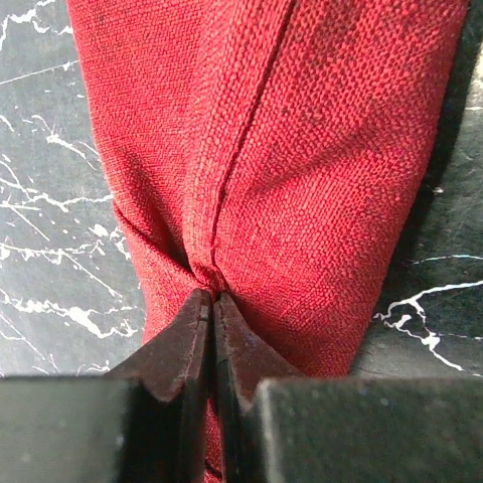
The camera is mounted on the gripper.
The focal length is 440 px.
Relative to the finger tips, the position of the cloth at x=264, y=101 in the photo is higher.
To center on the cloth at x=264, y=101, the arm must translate right.
